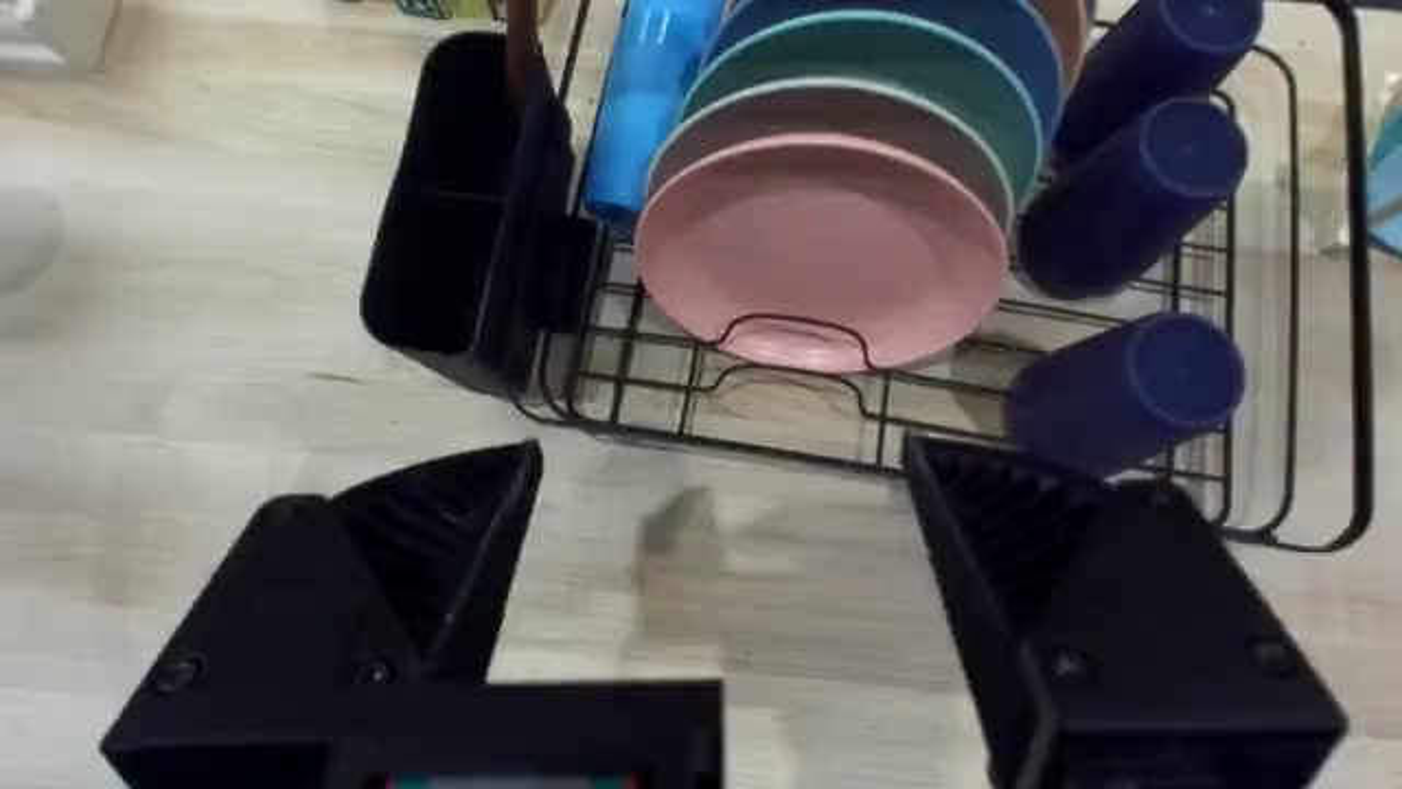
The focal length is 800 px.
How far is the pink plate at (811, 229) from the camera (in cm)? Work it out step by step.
Physical span ~ 17.2 cm
Opposite edges: (636, 253), (1006, 253)
Apparent span = 1006 - 636 = 370 px
Depth = focal length * physical span / apparent span = 800 * 17.2 / 370 = 37.2 cm
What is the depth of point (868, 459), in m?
0.454
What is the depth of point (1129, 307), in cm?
47.9
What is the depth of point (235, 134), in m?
0.496
